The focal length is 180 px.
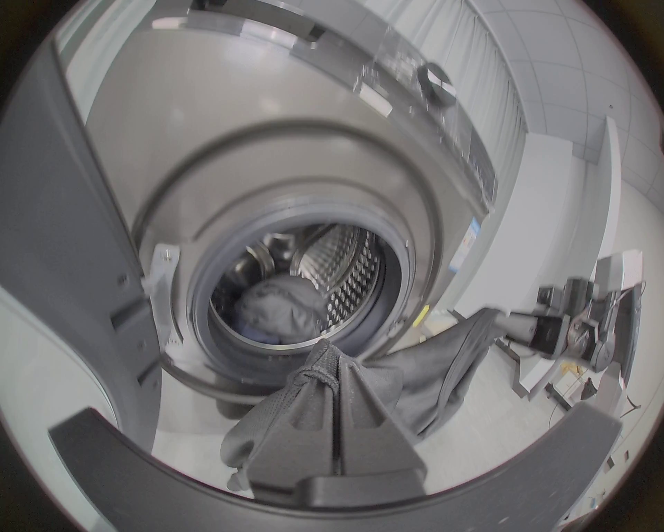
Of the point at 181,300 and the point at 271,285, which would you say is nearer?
the point at 181,300

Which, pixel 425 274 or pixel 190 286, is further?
pixel 425 274

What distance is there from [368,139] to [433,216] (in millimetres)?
149

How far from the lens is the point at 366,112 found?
12.9cm

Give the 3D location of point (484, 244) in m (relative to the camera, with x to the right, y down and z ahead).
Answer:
(1.857, -0.255, 1.768)

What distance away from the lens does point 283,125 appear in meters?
0.117

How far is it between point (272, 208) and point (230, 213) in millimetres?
37

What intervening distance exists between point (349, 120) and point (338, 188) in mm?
63

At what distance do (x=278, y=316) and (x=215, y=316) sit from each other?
0.125 metres

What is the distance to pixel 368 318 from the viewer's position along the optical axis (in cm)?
35.2

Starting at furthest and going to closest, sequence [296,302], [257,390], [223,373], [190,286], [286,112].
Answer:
[296,302]
[257,390]
[223,373]
[190,286]
[286,112]

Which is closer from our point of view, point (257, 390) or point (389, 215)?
point (389, 215)

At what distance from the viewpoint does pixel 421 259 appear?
0.902ft

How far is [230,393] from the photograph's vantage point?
23.8cm

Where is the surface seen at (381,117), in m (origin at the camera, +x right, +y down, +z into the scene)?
(0.047, -0.138, 0.136)

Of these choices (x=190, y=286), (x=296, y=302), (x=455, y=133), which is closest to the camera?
(x=190, y=286)

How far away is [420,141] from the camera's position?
162mm

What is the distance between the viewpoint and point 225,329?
25.8 centimetres

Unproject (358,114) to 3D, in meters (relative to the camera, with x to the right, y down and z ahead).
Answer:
(0.024, -0.132, 0.128)

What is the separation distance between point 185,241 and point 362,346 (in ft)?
1.076

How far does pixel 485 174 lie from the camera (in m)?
0.237

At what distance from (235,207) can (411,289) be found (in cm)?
28.9

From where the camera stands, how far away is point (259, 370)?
0.264m
